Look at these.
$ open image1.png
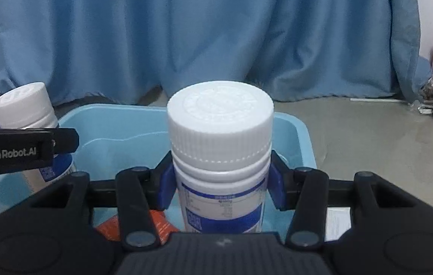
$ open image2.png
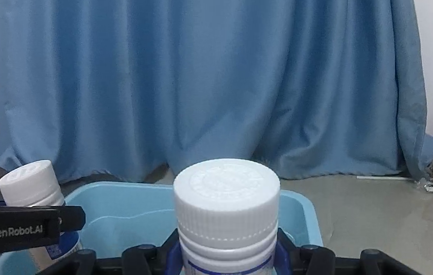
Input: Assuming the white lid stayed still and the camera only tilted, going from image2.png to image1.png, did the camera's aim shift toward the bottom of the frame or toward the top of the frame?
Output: toward the bottom of the frame
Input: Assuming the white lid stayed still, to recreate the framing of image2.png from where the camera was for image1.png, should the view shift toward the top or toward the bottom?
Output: toward the top
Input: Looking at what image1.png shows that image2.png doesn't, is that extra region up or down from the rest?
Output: down
